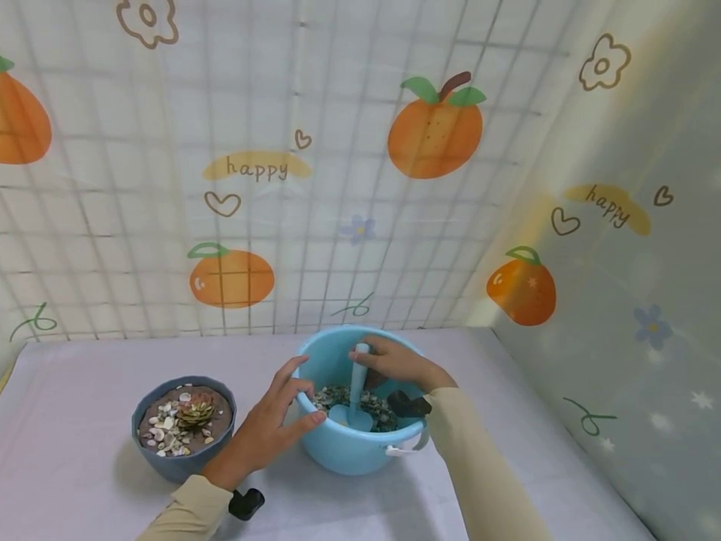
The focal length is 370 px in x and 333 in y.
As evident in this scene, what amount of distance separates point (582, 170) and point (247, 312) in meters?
0.671

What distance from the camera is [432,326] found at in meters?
0.925

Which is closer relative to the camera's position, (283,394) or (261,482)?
(283,394)

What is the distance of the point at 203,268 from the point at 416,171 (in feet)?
1.363

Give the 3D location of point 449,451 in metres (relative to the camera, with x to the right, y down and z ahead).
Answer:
(0.100, 0.228, 0.435)

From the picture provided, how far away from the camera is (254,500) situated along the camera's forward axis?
46.0cm

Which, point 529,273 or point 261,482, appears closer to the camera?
point 261,482

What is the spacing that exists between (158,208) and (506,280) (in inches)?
27.57

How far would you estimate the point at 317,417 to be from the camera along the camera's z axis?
455 mm

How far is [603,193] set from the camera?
2.097ft

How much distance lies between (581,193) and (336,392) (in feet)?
1.875

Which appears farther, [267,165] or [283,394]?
[267,165]

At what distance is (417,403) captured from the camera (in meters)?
0.494

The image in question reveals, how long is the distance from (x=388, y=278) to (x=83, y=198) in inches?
21.96

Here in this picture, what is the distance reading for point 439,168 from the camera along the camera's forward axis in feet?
2.037

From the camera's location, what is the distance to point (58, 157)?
1.557 ft

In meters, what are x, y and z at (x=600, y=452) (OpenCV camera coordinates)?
(0.401, 0.340, 0.670)

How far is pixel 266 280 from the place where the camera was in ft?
2.330

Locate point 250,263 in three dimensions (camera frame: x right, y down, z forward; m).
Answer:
(-0.205, -0.013, 0.674)

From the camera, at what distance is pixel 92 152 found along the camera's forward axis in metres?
0.483

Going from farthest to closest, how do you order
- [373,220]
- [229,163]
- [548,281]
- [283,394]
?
[548,281] → [373,220] → [229,163] → [283,394]

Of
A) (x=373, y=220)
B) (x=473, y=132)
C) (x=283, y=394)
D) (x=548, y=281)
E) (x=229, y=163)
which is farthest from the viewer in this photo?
(x=548, y=281)

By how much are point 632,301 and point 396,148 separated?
434mm
